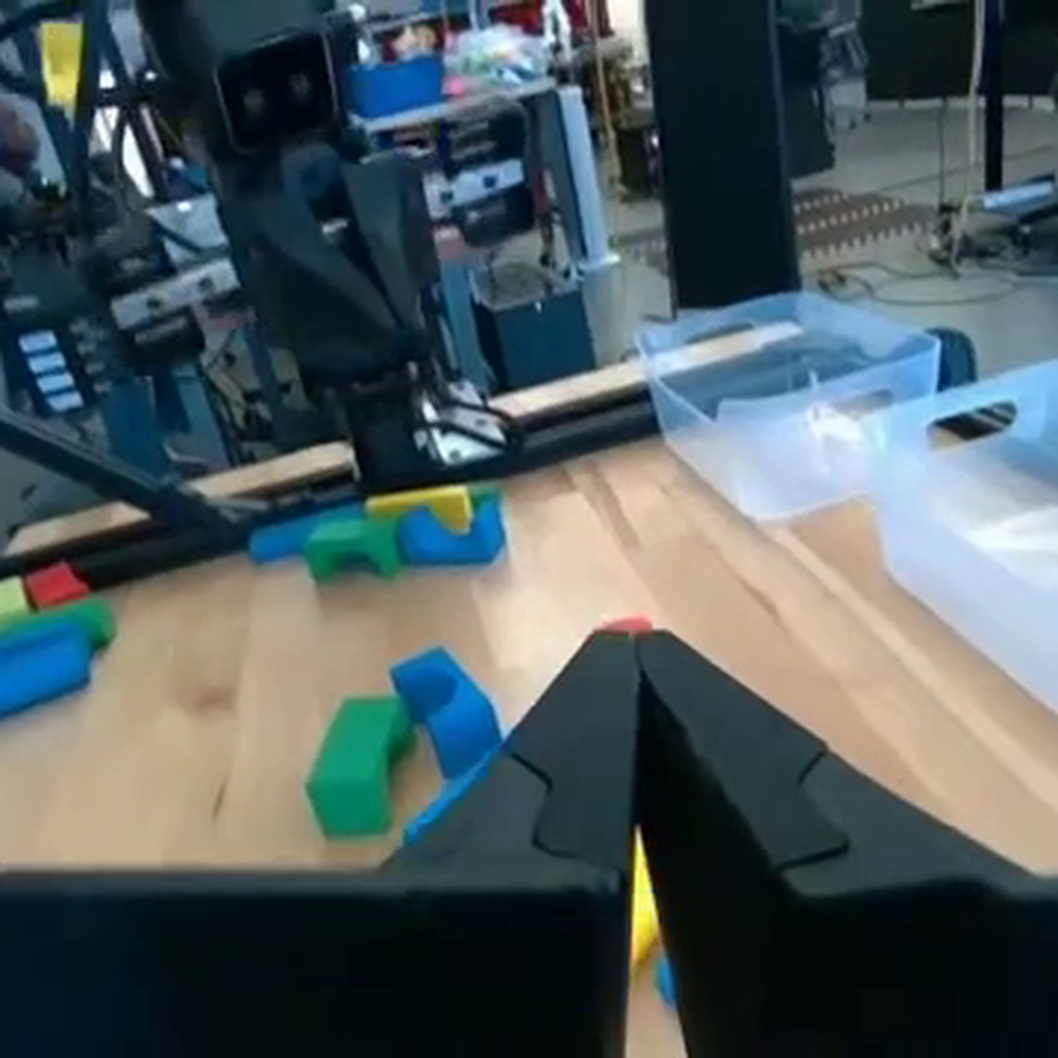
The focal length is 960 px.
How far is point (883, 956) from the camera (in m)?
0.048
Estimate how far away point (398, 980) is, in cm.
3.5
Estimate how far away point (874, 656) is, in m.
0.444
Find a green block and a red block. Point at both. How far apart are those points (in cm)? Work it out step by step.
Green block: at (348, 783), depth ≈ 39.9 cm
Red block: at (54, 586), depth ≈ 66.0 cm
Difference in the image plane ≈ 26.4 cm
Depth difference = 66.0 - 39.9 = 26.1 cm
Straight-line distance = sqrt(difference in the image plane^2 + depth difference^2) = sqrt(26.4^2 + 26.1^2) = 37.1 cm
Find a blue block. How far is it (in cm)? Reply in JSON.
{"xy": [42, 674], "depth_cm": 56.6}
